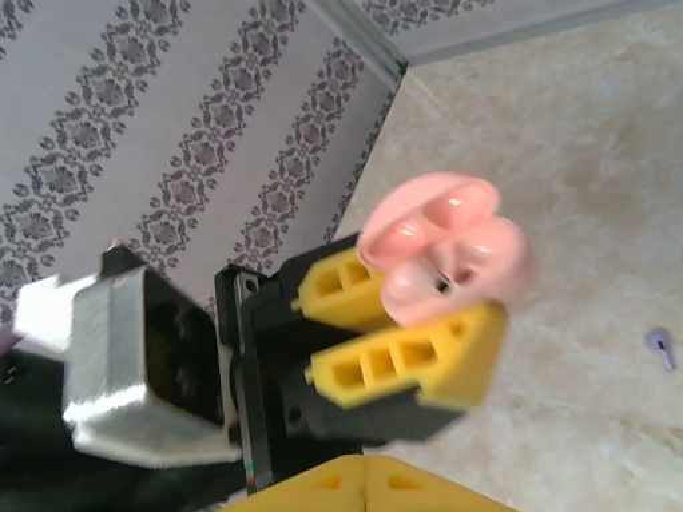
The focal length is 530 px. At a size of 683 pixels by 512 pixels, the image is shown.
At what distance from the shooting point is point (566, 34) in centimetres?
62.8

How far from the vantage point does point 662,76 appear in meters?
0.508

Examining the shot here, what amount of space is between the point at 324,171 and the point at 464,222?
69.7 centimetres

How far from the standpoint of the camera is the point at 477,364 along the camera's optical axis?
0.167 m

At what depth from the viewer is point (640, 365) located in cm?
40.4

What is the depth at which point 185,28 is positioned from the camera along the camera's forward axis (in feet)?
2.285

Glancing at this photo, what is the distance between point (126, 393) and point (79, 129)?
1.943ft

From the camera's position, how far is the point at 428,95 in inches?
30.49

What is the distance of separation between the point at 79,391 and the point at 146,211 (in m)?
0.590

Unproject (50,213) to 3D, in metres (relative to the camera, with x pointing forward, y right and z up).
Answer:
(0.618, -0.334, 0.049)

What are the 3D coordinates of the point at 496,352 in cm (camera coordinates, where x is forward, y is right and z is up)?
(17.4, 5.2, -3.2)

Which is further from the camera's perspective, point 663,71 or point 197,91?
point 197,91

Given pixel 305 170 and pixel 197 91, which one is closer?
pixel 197 91

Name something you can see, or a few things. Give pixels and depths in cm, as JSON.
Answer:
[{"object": "purple bud", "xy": [658, 346], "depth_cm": 39.3}, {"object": "table", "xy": [576, 143], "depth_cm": 54.7}]

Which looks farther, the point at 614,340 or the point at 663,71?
the point at 663,71

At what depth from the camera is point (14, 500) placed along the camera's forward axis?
183 mm

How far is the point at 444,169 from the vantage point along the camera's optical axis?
0.677 metres

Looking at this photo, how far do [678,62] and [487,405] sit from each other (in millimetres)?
381
